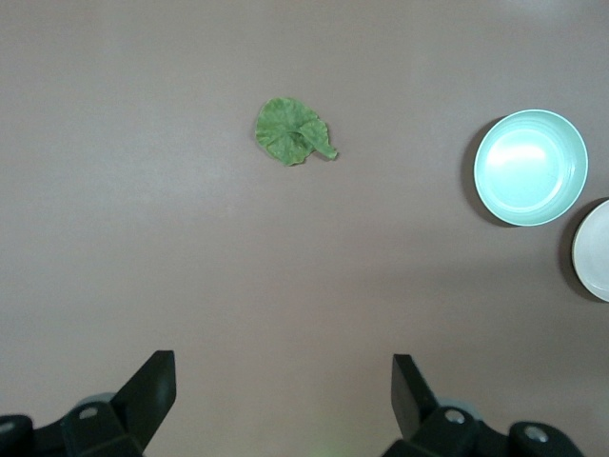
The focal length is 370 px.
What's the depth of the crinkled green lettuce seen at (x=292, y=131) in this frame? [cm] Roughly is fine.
That's 64 centimeters.
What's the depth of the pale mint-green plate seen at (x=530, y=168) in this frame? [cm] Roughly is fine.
That's 65 centimeters.
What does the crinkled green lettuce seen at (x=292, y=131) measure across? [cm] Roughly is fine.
Somewhere near 12 centimeters.
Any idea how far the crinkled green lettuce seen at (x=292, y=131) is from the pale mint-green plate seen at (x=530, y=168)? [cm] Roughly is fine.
About 42 centimeters.
